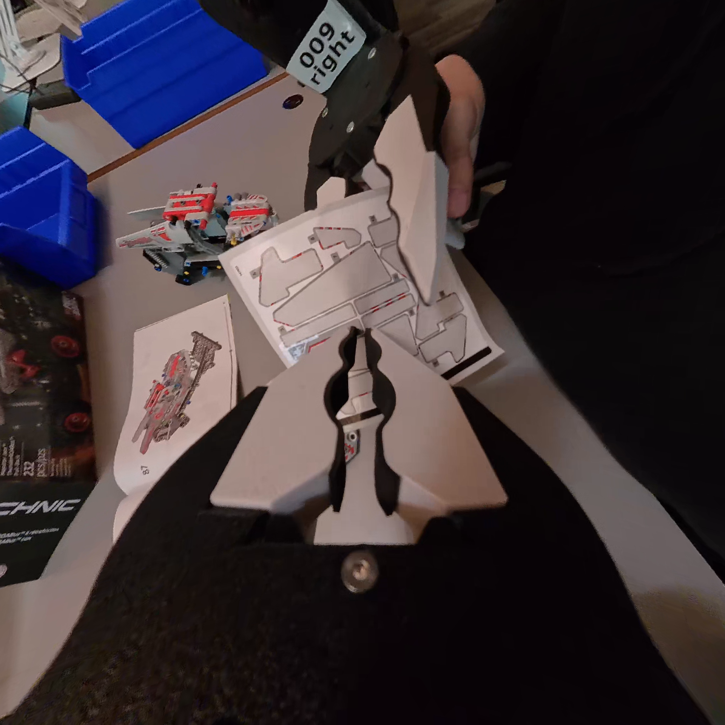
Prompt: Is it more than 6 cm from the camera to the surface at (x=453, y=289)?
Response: Yes

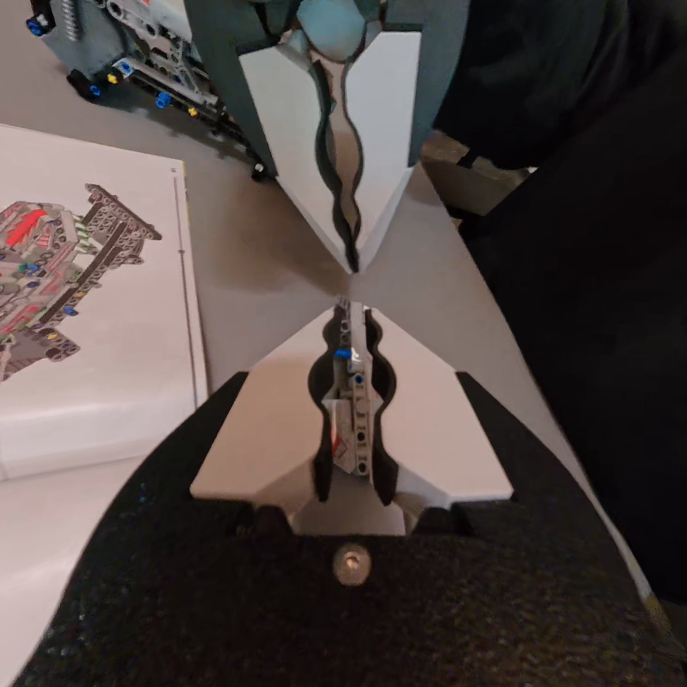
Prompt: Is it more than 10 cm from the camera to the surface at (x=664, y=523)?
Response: Yes

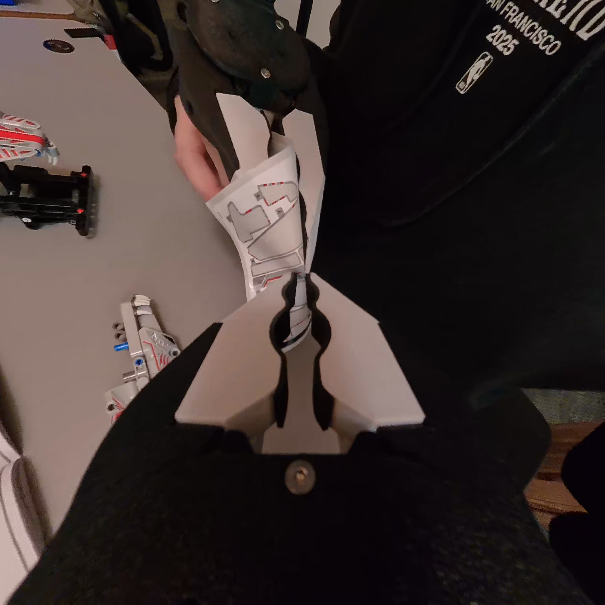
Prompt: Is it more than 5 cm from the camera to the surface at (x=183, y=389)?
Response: Yes

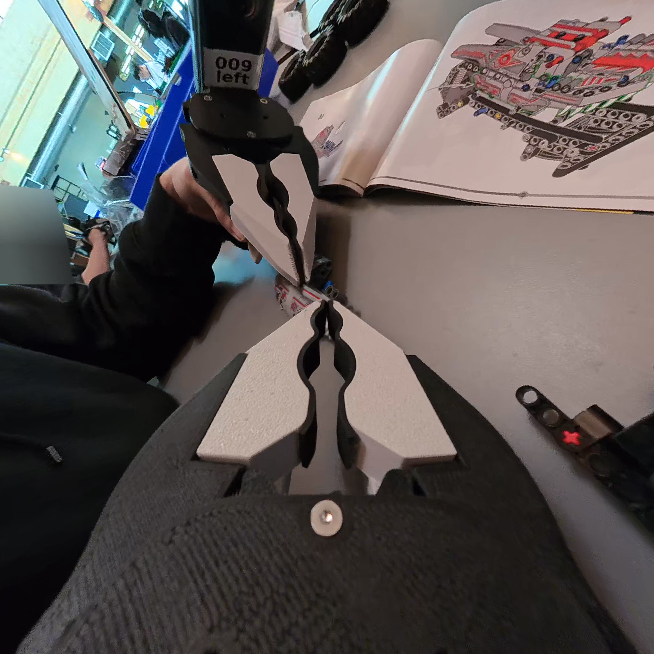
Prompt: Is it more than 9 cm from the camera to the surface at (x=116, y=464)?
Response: Yes

